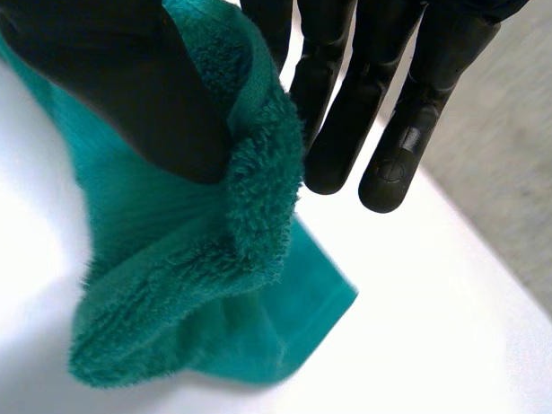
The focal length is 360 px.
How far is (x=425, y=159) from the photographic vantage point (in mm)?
687

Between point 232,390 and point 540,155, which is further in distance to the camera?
point 540,155

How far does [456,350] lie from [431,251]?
15.1cm

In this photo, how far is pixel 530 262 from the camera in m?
0.631

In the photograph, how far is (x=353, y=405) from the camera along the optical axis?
264 millimetres

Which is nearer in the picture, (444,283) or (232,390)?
(232,390)

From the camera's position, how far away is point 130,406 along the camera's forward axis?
18.4 cm

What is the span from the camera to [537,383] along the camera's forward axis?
45.6 centimetres

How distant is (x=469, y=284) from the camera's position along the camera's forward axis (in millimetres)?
510

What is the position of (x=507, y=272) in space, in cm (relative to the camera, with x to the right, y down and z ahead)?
(42.0, 11.9, 64.1)

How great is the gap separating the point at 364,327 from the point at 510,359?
0.267 m

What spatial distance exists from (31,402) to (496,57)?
0.720 m

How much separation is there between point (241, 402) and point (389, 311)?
0.193m

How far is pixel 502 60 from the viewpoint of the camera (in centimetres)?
57.5

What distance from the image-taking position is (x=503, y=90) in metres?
0.586

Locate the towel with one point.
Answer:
[188, 286]

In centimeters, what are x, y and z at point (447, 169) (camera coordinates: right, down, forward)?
(32.5, -7.2, 66.9)
